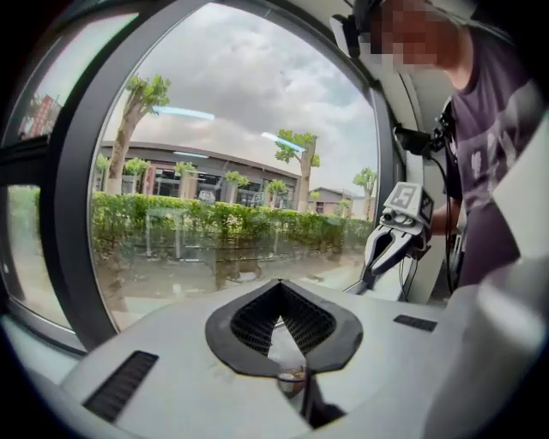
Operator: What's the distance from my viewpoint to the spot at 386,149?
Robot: 86.0 centimetres.
